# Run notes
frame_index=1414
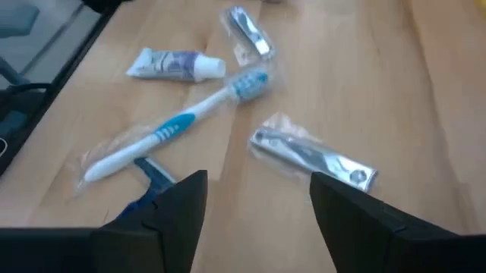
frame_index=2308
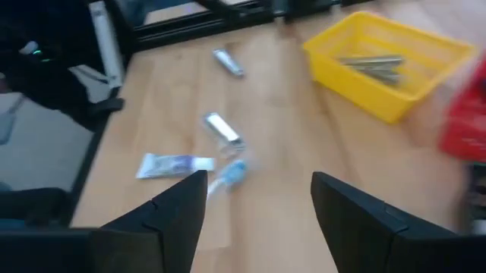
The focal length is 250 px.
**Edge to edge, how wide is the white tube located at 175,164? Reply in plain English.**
The breadth of the white tube located at 175,164 is about 2.6 centimeters.

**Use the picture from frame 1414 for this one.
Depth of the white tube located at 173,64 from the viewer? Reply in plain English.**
The depth of the white tube located at 173,64 is 21.0 centimeters.

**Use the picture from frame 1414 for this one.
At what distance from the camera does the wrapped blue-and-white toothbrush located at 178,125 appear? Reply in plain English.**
The wrapped blue-and-white toothbrush located at 178,125 appears at a camera distance of 18.6 centimeters.

